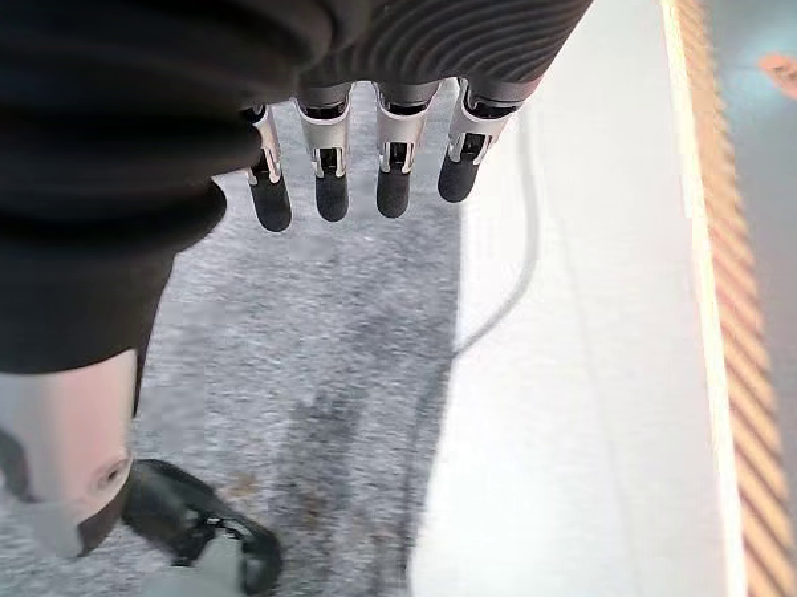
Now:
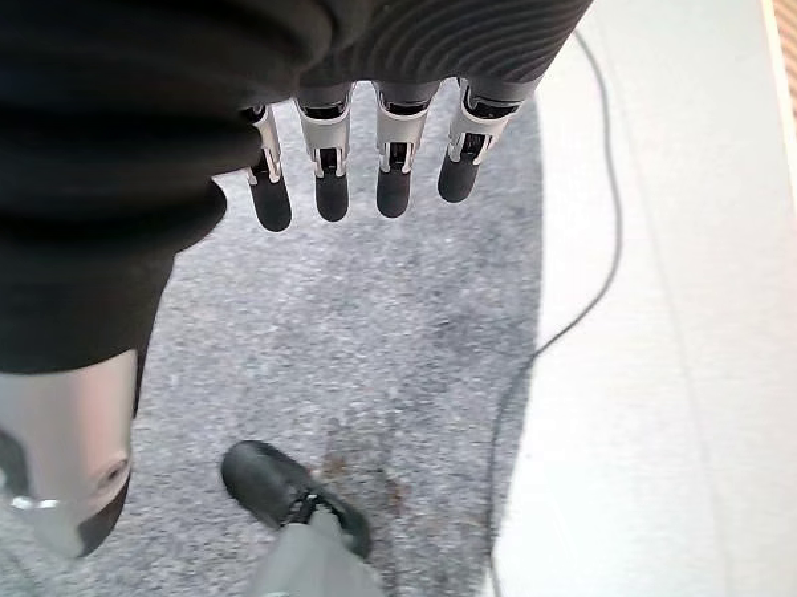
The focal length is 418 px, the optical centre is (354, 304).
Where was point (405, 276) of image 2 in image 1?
[324, 276]
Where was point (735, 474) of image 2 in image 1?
[638, 469]
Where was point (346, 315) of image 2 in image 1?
[260, 317]
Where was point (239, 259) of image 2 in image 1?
hidden
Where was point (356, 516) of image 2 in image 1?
[264, 537]
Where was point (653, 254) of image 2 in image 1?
[565, 256]
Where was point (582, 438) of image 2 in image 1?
[498, 439]
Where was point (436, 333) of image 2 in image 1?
[355, 336]
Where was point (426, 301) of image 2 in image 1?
[345, 303]
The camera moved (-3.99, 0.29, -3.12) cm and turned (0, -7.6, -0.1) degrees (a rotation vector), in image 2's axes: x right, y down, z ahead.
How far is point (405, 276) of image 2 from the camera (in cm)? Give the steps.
Match in image 1: (324, 276)
Lens distortion: small
Corrected for the turn = (324, 276) rotated by (0, 7.6, 0.1) degrees = (380, 276)
Disparity in x = 380 − 405 = -25 px
Pixels from centre = 380 − 354 = 26 px
Depth = (focal length × move right − pixels from centre × move ahead) / disparity = (418 × (-3.99) − 26 × (-3.12)) / (-25) = (-1667.82 − (-81.12)) / (-25) = -1586.7 / (-25) = 63.5 cm
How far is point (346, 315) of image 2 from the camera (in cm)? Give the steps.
Match in image 1: (260, 317)
Lens distortion: small
Corrected for the turn = (260, 317) rotated by (0, 7.6, 0.1) degrees = (317, 317)
Disparity in x = 317 − 346 = -29 px
Pixels from centre = 317 − 354 = -37 px
Depth = (focal length × move right − pixels from centre × move ahead) / disparity = (418 × (-3.99) − (-37) × (-3.12)) / (-29) = (-1667.82 − 115.44) / (-29) = -1783.26 / (-29) = 61.5 cm
